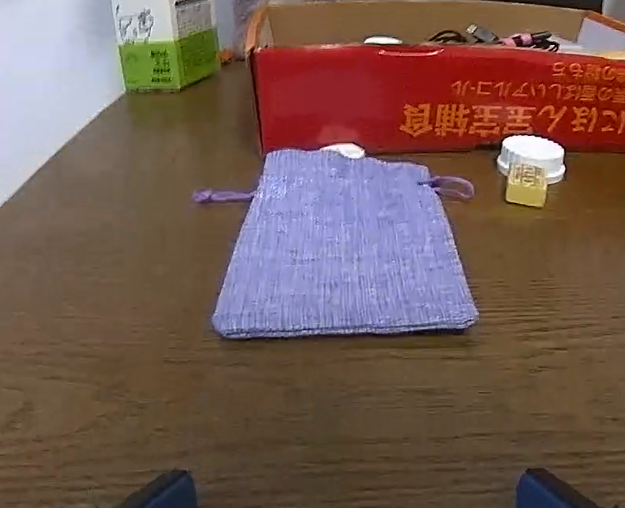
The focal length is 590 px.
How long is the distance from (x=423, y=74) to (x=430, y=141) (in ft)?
0.15

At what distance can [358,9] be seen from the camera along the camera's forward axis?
0.53 metres

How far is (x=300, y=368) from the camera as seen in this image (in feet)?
0.67

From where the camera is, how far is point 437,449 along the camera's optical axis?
17.0 cm

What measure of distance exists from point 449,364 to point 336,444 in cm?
5.3

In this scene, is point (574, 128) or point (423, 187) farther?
point (574, 128)

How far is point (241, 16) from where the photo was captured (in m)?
0.60

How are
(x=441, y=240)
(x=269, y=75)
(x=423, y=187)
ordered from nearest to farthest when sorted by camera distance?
(x=441, y=240), (x=423, y=187), (x=269, y=75)

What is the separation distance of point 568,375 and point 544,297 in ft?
0.16

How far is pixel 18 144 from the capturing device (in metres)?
0.81

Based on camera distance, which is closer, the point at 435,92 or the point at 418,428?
the point at 418,428

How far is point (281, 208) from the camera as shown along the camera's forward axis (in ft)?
0.96

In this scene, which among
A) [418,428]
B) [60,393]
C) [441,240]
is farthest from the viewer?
[441,240]

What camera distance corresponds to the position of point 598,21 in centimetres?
50.1

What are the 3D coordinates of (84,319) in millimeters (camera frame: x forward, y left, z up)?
(239, 98, -26)

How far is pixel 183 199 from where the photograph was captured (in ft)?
1.08

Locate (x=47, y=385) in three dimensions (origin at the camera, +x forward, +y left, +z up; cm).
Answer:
(20.5, 10.2, -4.7)

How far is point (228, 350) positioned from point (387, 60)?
0.20 m

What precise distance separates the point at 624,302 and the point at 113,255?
23.9cm

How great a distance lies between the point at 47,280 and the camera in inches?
10.58

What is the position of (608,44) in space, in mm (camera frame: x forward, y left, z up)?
(486, -273, 208)

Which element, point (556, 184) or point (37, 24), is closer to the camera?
point (556, 184)

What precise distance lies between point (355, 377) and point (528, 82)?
0.23 m
